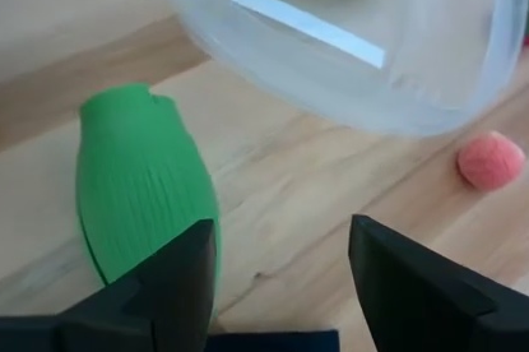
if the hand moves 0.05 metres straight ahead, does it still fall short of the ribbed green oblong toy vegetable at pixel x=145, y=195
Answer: No
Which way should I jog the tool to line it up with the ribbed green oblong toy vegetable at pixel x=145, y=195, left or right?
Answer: Left
